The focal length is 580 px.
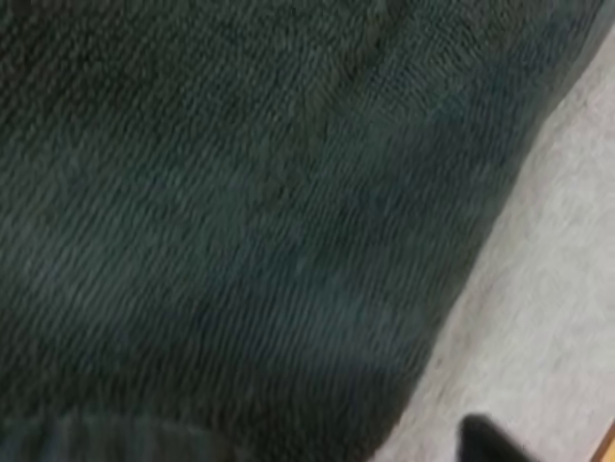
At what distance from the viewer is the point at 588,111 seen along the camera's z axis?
221 mm
